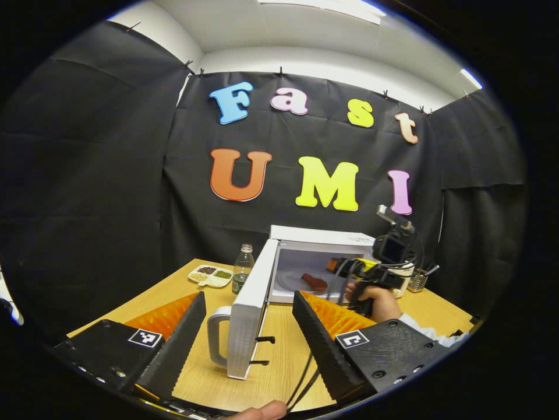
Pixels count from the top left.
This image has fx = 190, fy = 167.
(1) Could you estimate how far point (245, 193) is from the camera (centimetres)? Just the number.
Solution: 85.7
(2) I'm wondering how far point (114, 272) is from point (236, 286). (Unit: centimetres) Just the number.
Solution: 58.5
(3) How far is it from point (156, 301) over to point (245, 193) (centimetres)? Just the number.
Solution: 64.2
